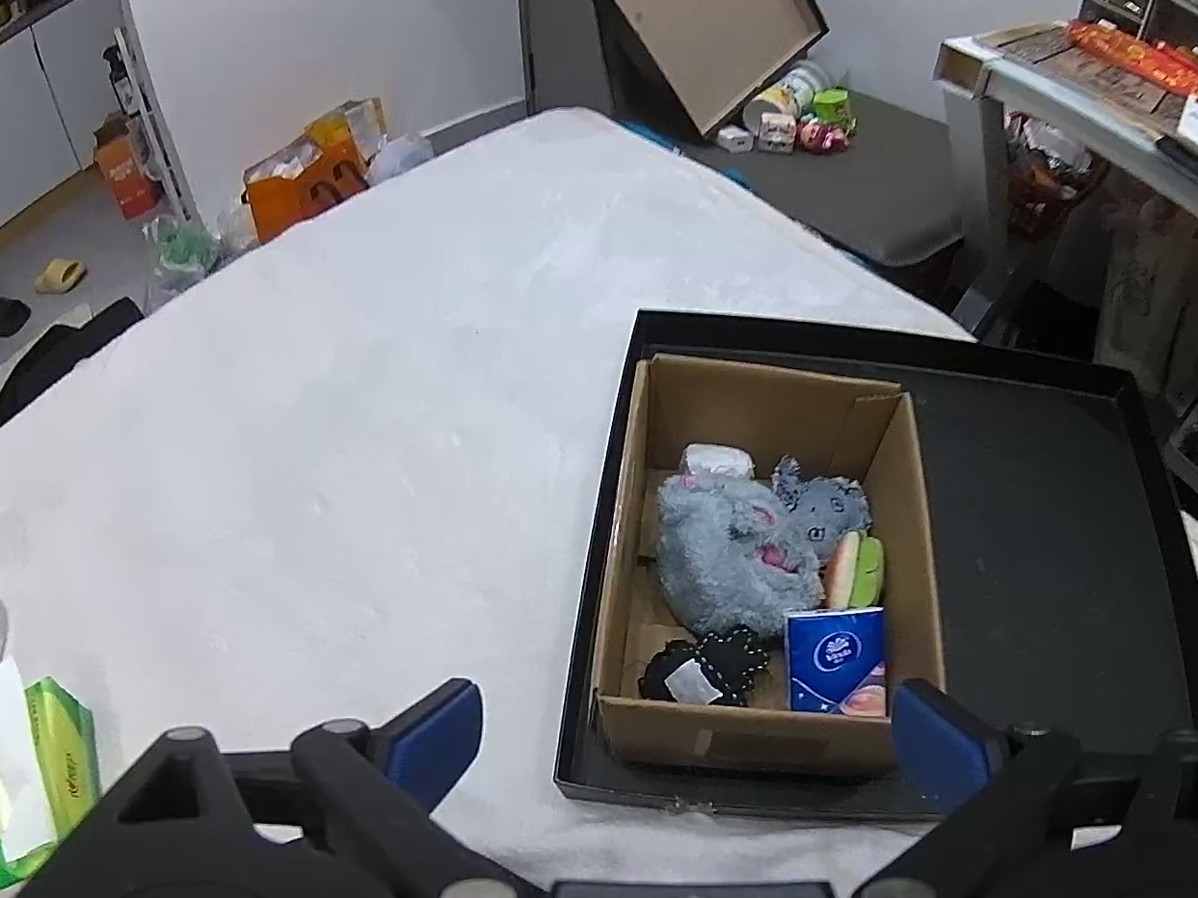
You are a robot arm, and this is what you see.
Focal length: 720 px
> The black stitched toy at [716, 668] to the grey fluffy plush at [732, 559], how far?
approx. 2.1 inches
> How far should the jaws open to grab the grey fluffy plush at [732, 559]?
approx. 3.2 inches
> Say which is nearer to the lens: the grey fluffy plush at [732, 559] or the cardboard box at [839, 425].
the grey fluffy plush
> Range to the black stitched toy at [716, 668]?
approx. 13.4 inches
